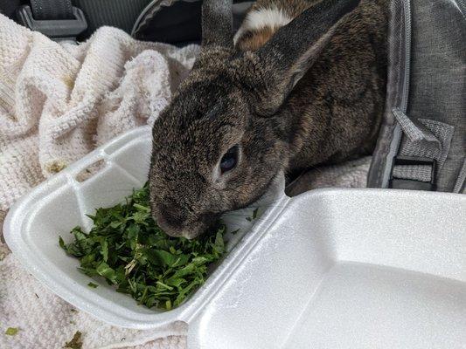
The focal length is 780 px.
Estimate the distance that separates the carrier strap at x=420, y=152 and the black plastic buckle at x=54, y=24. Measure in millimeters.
Straight line: 308 millimeters.

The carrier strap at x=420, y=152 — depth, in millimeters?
Roughly 520 millimeters.

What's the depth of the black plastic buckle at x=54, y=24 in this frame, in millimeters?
It's 630 millimeters away.

